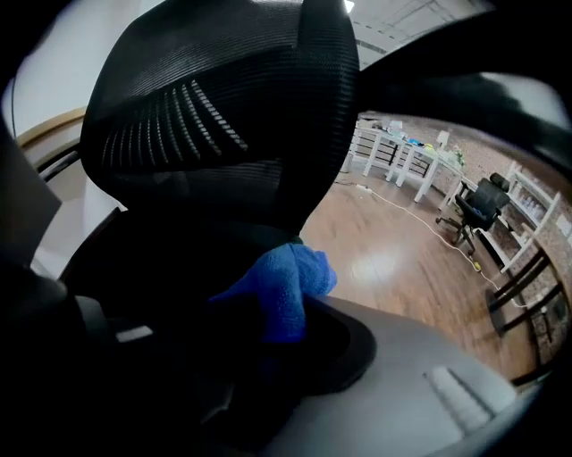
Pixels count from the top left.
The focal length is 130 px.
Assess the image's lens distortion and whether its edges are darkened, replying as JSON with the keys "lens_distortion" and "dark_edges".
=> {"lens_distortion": "strong, fisheye-like", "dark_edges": true}
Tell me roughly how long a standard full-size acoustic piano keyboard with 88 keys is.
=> An 88-key piano keyboard is roughly 1.2 metres long.
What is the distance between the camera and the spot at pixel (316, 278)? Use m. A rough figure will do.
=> 0.11
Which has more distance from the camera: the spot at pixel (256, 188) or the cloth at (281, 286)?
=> spot at pixel (256, 188)
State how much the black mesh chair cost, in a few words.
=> Can't tell from a photo.
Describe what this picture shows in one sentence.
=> A wide-angle view of a room with a wooden floor shows a black mesh-backed chair up close with a blue cloth by it, and white desks, another black office chair and white shelves in the background.
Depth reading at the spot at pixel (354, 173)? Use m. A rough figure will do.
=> 1.96
